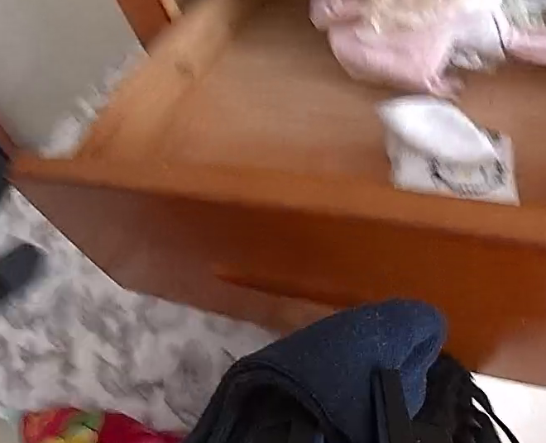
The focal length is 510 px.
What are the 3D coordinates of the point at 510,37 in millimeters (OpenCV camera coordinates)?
(147, -119, 280)

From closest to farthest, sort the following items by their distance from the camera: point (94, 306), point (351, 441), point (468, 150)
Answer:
point (351, 441) < point (468, 150) < point (94, 306)

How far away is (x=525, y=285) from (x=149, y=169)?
17.5 centimetres

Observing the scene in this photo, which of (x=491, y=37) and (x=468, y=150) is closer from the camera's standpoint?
(x=468, y=150)

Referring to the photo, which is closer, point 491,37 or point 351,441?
point 351,441

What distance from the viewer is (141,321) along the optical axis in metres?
0.54

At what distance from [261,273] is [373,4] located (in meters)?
0.18

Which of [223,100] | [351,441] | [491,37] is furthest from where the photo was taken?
[223,100]

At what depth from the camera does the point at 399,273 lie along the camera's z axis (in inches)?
8.08

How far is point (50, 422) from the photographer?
35.7 cm

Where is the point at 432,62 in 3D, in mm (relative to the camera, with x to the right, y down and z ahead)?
(96, -100, 291)

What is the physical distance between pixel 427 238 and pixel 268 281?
0.368 feet

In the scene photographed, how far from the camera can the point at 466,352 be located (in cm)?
24.6

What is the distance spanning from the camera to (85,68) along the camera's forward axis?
3.904 ft

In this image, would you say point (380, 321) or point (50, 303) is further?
point (50, 303)

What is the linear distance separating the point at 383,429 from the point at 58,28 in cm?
125.1

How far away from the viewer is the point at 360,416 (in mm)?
99

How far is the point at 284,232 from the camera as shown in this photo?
21.6 cm

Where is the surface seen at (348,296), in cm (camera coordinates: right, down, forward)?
(3.7, 3.7, 24.6)

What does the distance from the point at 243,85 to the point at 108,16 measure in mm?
755

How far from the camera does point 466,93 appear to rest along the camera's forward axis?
333 mm

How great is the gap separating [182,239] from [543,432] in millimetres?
308

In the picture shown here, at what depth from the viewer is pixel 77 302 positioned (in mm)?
585
